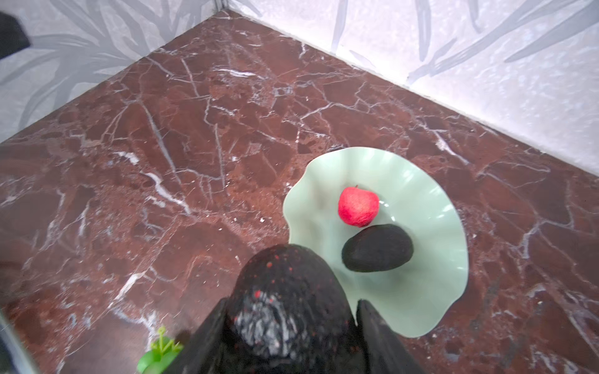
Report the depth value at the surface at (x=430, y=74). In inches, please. Somewhere near 18.2 inches.
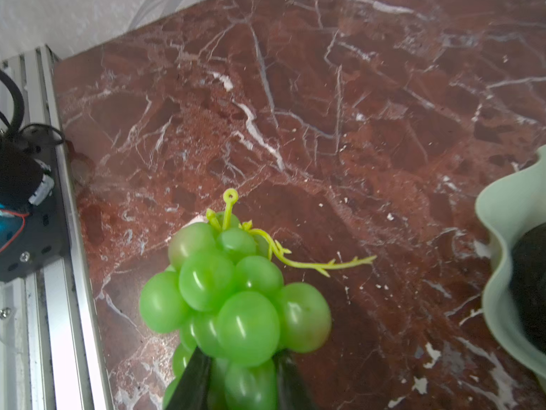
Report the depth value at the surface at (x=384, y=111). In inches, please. Somewhere near 12.3 inches.
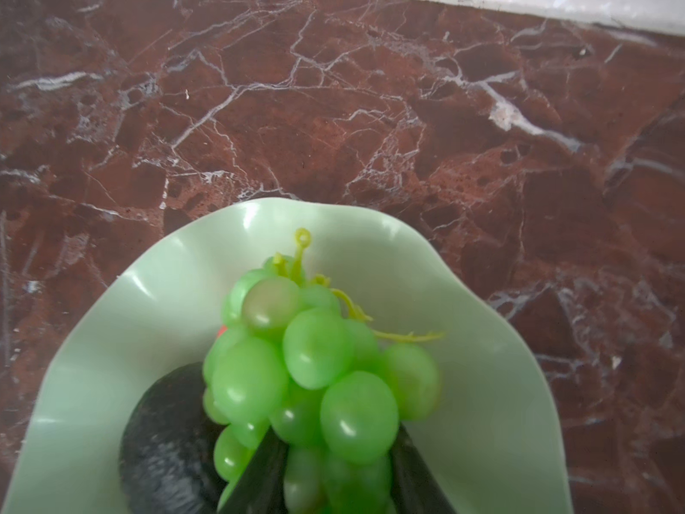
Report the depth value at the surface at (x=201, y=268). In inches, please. Somewhere near 6.2 inches.
